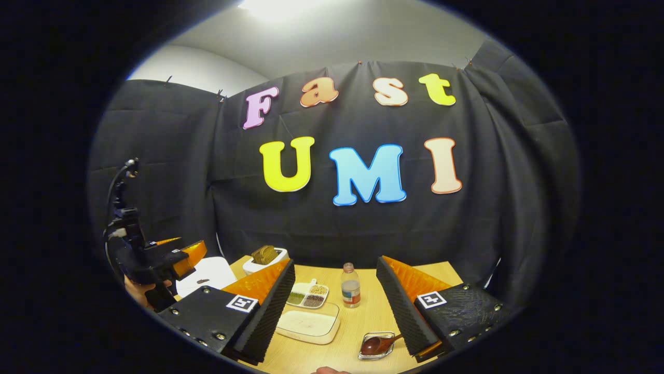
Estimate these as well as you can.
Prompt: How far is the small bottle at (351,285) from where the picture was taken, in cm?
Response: ~41.3 centimeters

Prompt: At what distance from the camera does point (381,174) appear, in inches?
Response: ~29.1 inches

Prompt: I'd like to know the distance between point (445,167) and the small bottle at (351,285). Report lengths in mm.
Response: ~707 millimeters

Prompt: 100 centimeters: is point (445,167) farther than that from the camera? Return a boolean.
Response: False

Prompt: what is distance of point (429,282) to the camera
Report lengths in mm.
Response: ~83 millimeters

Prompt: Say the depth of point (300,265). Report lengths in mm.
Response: ~839 millimeters

